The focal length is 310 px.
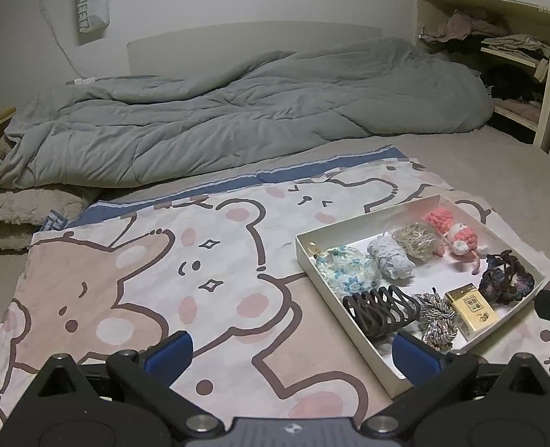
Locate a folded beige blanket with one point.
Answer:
(10, 214)

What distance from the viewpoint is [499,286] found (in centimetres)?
34.6

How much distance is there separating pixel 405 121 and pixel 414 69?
14.70 inches

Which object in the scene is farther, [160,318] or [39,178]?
[39,178]

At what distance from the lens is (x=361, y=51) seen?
43.57 inches

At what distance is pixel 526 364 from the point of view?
0.063 m

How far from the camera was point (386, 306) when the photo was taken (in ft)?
1.135

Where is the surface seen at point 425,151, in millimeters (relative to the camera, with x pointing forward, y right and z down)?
(845, 456, -233)

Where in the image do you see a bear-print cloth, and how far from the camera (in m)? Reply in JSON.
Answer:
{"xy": [150, 275], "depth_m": 0.480}

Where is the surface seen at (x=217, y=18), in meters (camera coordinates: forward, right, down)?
(1.064, -0.249, -0.874)

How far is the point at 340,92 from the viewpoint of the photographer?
94.1 cm

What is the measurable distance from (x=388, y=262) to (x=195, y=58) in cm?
115.5

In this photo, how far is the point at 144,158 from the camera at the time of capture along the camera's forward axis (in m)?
0.748

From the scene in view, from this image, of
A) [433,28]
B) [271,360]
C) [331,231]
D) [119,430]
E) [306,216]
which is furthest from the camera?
[433,28]

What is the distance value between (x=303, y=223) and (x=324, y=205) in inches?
3.08

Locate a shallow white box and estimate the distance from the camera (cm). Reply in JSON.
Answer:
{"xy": [375, 220], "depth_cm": 51.2}

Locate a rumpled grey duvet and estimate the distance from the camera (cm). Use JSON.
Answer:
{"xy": [232, 119], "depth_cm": 85.1}

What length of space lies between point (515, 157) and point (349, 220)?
82.1 centimetres

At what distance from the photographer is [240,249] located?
51.7 centimetres

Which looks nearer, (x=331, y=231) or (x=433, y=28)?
(x=331, y=231)

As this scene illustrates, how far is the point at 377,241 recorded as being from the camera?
45.5 centimetres
